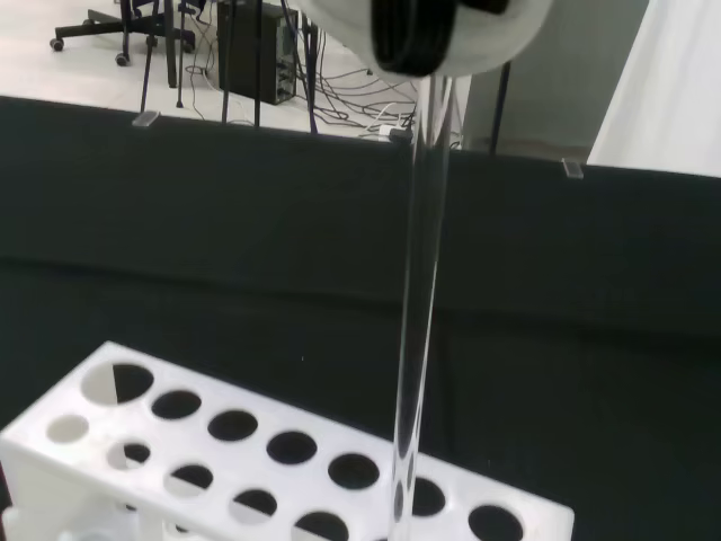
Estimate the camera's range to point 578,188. About 754 millimeters
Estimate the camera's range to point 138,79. About 3084 millimeters
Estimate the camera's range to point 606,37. About 2072 millimeters
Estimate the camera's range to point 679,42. About 1315 millimeters
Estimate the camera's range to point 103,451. About 282 millimeters
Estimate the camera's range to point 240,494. About 274 millimeters
